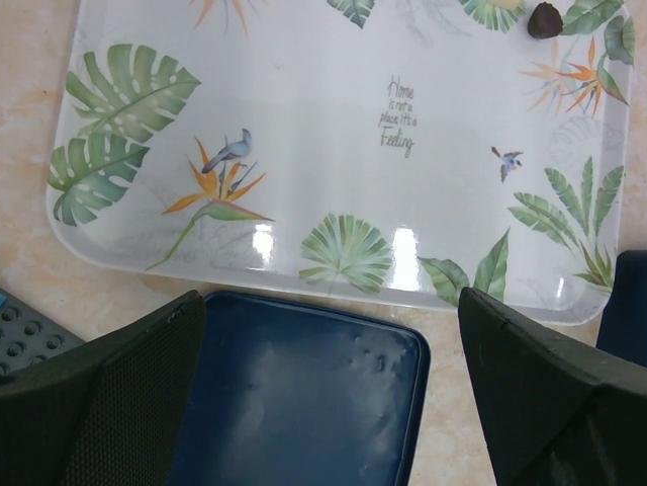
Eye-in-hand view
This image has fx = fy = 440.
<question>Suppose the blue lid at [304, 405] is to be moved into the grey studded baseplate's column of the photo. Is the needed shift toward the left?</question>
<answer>Yes</answer>
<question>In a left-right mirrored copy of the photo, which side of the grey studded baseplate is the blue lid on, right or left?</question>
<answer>Left</answer>
